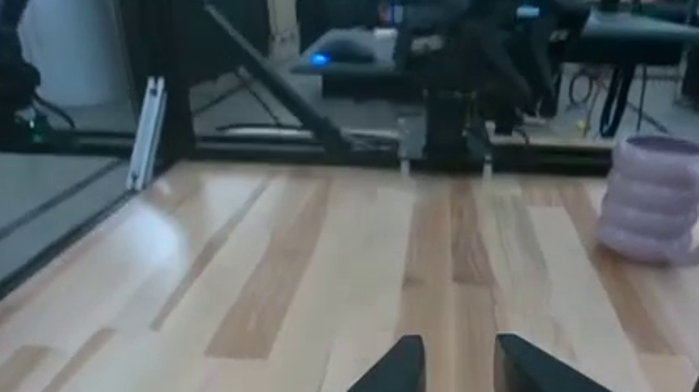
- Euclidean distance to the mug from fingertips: 16.9 inches
